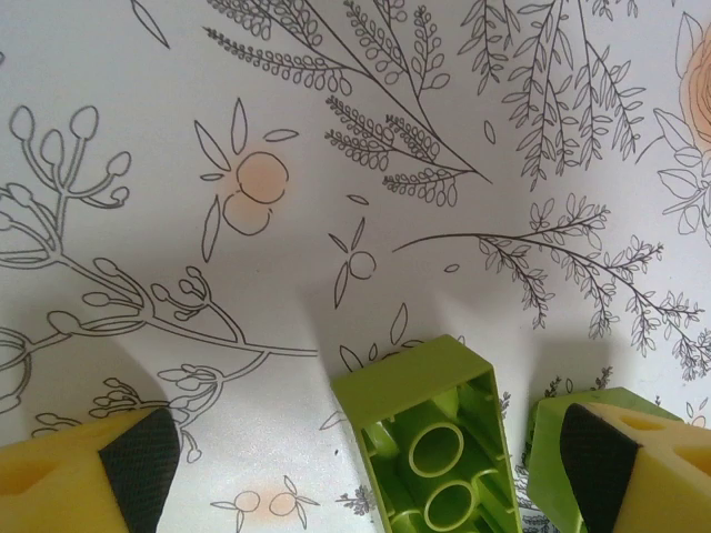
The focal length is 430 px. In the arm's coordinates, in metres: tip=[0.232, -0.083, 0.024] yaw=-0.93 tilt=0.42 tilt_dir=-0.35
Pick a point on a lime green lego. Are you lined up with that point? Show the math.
Lime green lego: at (448, 428)
Where the gripper would land: (367, 425)
Error right in the picture ≈ 0.018 m
Error up in the picture ≈ -0.002 m
Picture right, in the arm's axes = (cos(yaw), sin(yaw)) = (cos(-0.93), sin(-0.93)) = (0.598, -0.802)
Picture up, in the arm's axes = (-sin(yaw), cos(yaw)) = (0.802, 0.598)
Move = error right * picture right + error up * picture up = 0.018 * (0.598, -0.802) + (-0.002) * (0.802, 0.598) = (0.009, -0.016) m
New position = tip + move = (0.232, -0.083) + (0.009, -0.016) = (0.241, -0.099) m
Length of the move = sqrt(0.009^2 + (-0.016)^2) = 0.018 m
Lined up (within 0.02 m)? 0.018 < 0.02, so yes
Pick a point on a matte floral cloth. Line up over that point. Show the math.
Matte floral cloth: at (262, 194)
Where the gripper would land: (367, 425)
Error right in the picture ≈ -0.017 m
Error up in the picture ≈ 0.049 m
Picture right, in the arm's axes = (cos(yaw), sin(yaw)) = (cos(-0.93), sin(-0.93)) = (0.598, -0.802)
Picture up, in the arm's axes = (-sin(yaw), cos(yaw)) = (0.802, 0.598)
Move = error right * picture right + error up * picture up = -0.017 * (0.598, -0.802) + 0.049 * (0.802, 0.598) = (0.029, 0.043) m
New position = tip + move = (0.232, -0.083) + (0.029, 0.043) = (0.261, -0.040) m
Length of the move = sqrt(0.029^2 + 0.043^2) = 0.052 m
Lined up before moving (within 0.02 m)? 0.052 >= 0.02, so no
